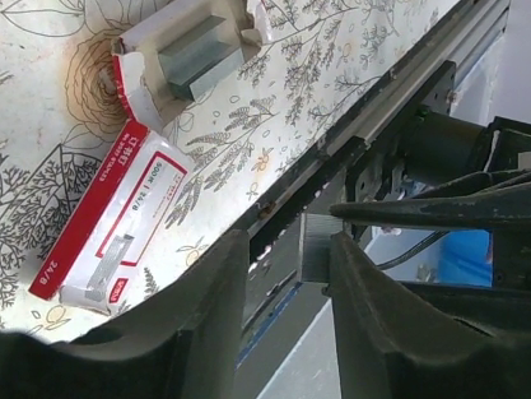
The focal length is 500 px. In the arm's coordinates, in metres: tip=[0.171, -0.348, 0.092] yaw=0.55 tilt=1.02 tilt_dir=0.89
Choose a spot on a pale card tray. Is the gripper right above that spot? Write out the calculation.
Pale card tray: pixel (175, 27)
Going straight down, the gripper lands at: (142, 174)
Gap right in the picture ≈ 0.038 m
Gap up in the picture ≈ 0.041 m
Picture right, in the arm's axes = (cos(yaw), sin(yaw)) = (cos(0.55), sin(0.55)) = (0.853, 0.523)
Picture up, in the arm's axes = (-sin(yaw), cos(yaw)) = (-0.523, 0.853)
Move = gap right · picture right + gap up · picture up = 0.038 · (0.853, 0.523) + 0.041 · (-0.523, 0.853) = (0.011, 0.055) m
Goal = tip + move = (0.171, -0.348) + (0.011, 0.055) = (0.182, -0.293) m
Length of the move = √(0.011² + 0.055²) = 0.056 m
Lined up (within 0.02 m)? 0.056 ≥ 0.02, so no
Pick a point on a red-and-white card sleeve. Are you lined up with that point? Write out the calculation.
Red-and-white card sleeve: pixel (111, 226)
Going straight down, the gripper lands at: (142, 174)
Gap right in the picture ≈ -0.016 m
Gap up in the picture ≈ -0.013 m
Picture right, in the arm's axes = (cos(yaw), sin(yaw)) = (cos(0.55), sin(0.55)) = (0.853, 0.523)
Picture up, in the arm's axes = (-sin(yaw), cos(yaw)) = (-0.523, 0.853)
Move = gap right · picture right + gap up · picture up = -0.016 · (0.853, 0.523) + (-0.013) · (-0.523, 0.853) = (-0.007, -0.019) m
Goal = tip + move = (0.171, -0.348) + (-0.007, -0.019) = (0.164, -0.367) m
Length of the move = √((-0.007)² + (-0.019)²) = 0.02025 m
Lined up (within 0.02 m)? 0.02025 ≥ 0.02, so no
